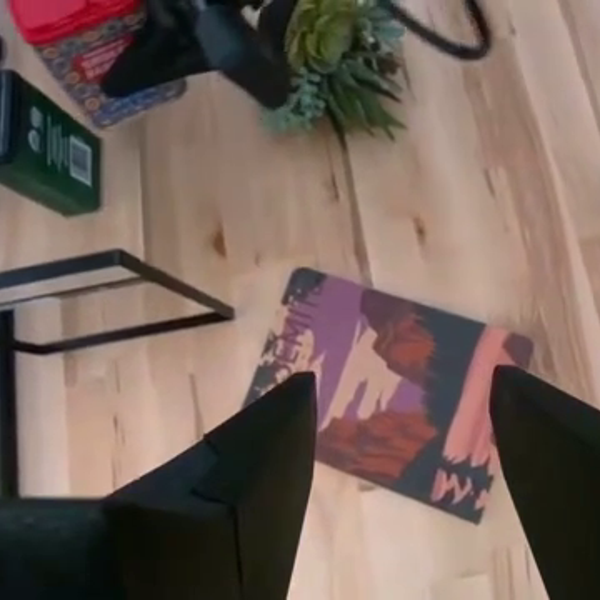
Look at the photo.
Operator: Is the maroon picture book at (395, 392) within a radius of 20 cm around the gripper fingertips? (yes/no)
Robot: No.
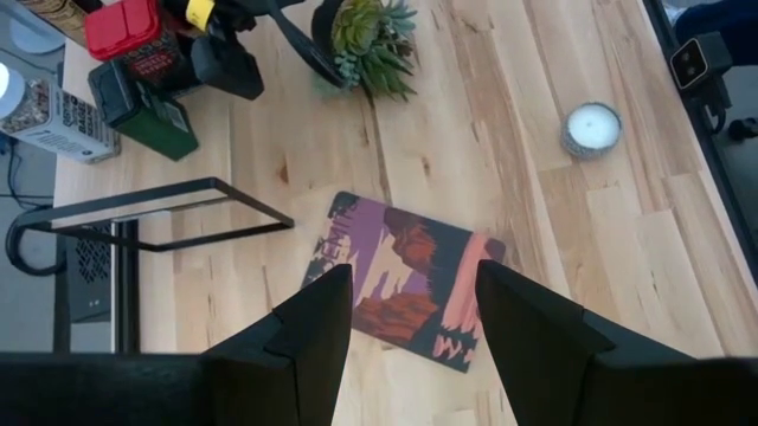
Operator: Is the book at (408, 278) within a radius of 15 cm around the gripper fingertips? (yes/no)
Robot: No.
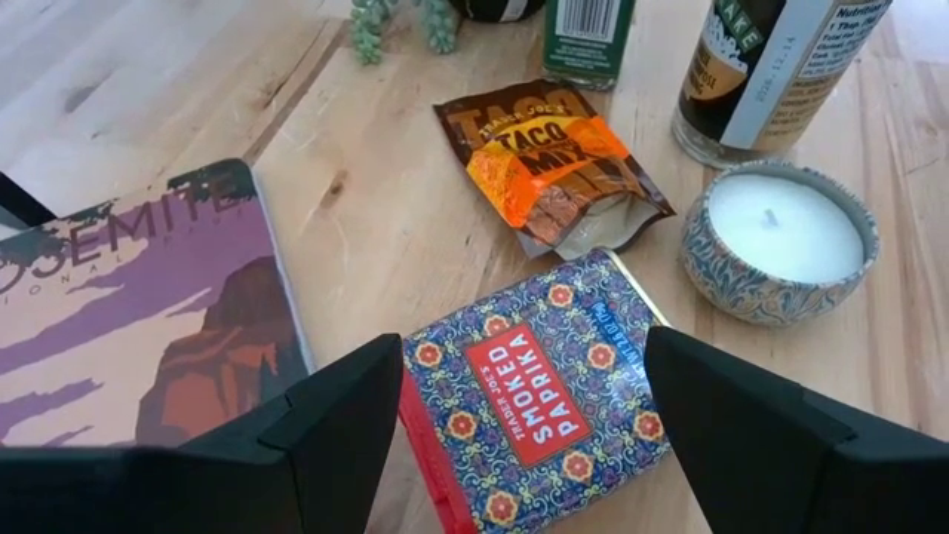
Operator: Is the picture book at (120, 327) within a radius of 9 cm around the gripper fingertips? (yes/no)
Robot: No.
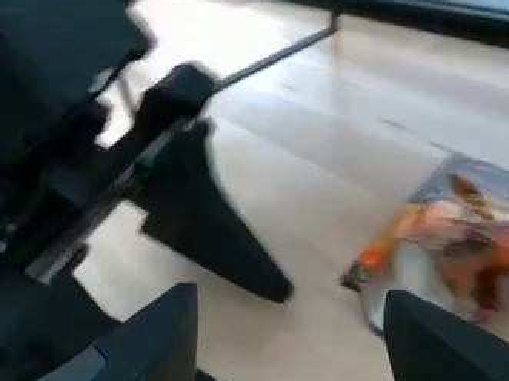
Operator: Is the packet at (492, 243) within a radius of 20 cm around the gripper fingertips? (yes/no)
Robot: Yes.
